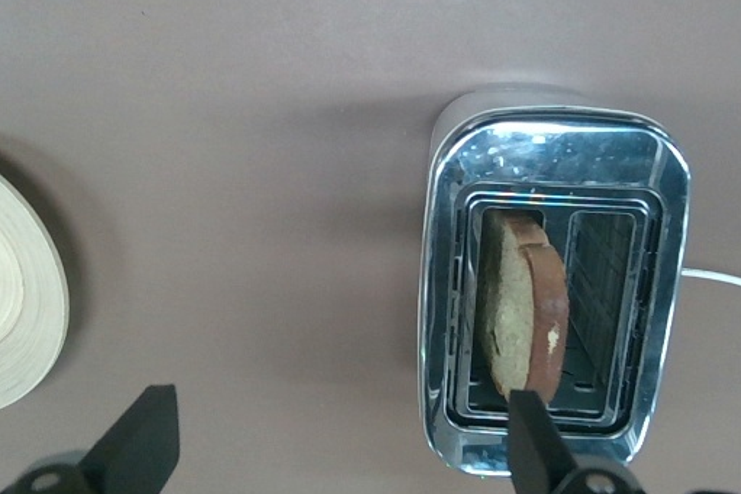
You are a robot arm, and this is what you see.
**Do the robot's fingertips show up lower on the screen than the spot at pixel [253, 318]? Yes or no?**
Yes

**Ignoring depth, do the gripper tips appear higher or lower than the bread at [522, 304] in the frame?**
Lower

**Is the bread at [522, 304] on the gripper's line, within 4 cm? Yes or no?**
No

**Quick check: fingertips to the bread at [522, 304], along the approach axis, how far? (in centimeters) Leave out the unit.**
14.2

